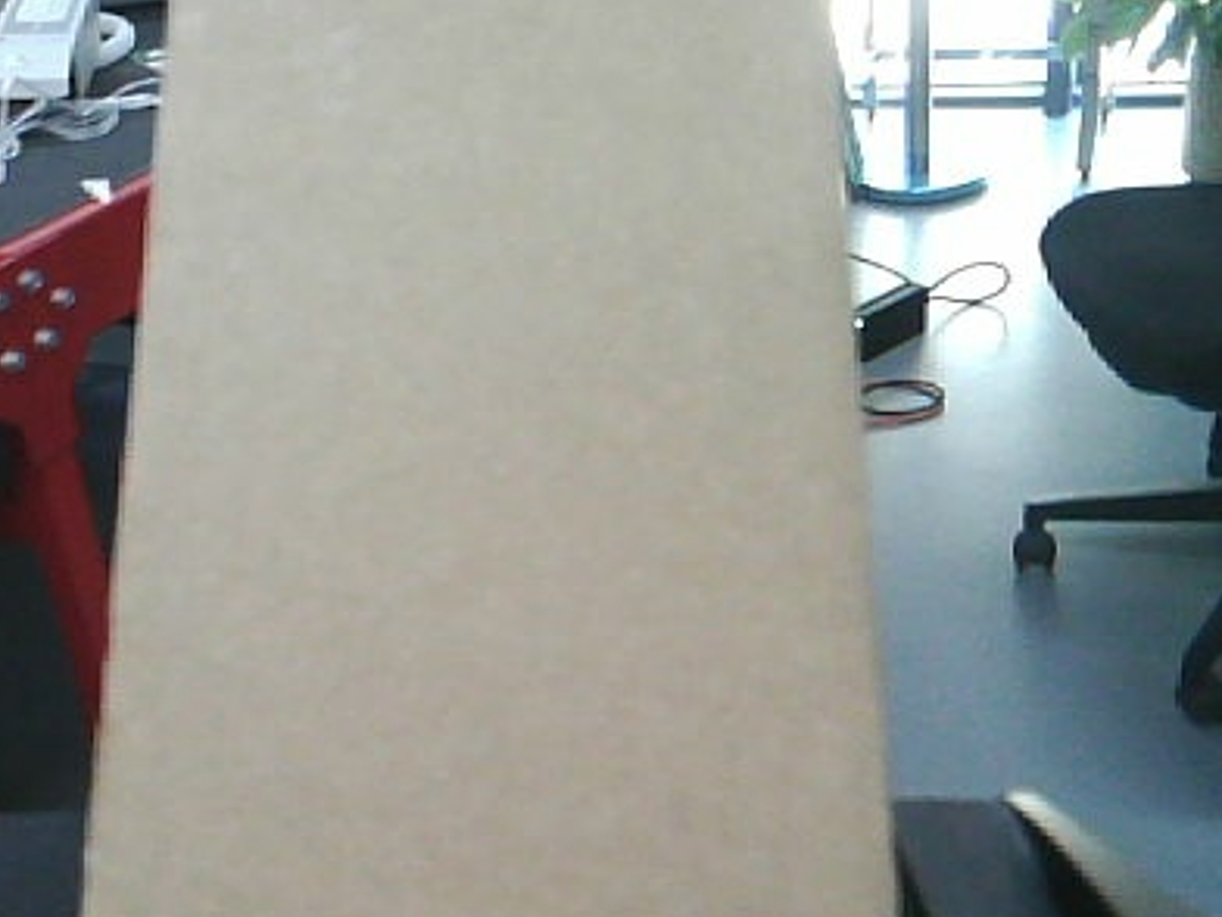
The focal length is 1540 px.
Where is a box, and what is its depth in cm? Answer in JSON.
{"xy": [494, 413], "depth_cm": 9.2}
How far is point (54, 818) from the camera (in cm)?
9.9
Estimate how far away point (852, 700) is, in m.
0.09
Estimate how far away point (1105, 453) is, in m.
2.35
